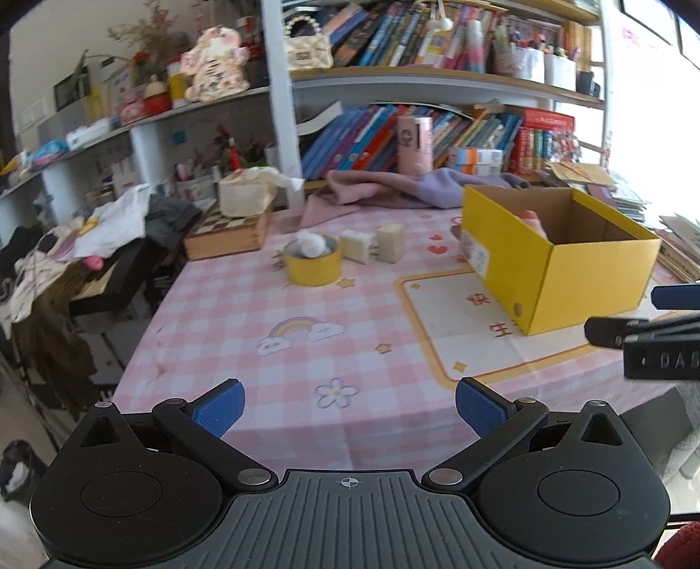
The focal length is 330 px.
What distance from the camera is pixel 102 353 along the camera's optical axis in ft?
3.32

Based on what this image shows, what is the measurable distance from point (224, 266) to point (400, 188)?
16.02 inches

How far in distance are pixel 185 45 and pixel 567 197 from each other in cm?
101.4

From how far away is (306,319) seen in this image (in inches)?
16.11

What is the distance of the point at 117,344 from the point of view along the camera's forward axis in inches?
40.23

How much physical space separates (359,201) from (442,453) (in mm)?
573

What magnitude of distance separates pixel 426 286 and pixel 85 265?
70.2 cm

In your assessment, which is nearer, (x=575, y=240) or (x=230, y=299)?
(x=230, y=299)

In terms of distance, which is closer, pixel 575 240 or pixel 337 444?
pixel 337 444

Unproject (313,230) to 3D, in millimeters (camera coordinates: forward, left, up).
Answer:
(645, 78, 144)

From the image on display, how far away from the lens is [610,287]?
0.33 metres

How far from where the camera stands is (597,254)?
0.29 m

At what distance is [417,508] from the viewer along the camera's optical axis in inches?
1.99

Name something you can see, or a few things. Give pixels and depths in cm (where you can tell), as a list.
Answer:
- yellow box [569, 280]: 30.9 cm
- wooden chessboard box [227, 231]: 56.2 cm
- tabletop [245, 315]: 42.3 cm
- bookshelves [438, 79]

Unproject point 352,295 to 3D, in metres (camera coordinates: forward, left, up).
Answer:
(0.445, 0.000, 0.009)

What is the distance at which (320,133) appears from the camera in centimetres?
76.8

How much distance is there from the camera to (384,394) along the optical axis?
30.5cm

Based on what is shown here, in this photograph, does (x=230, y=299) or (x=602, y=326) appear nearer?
(x=602, y=326)
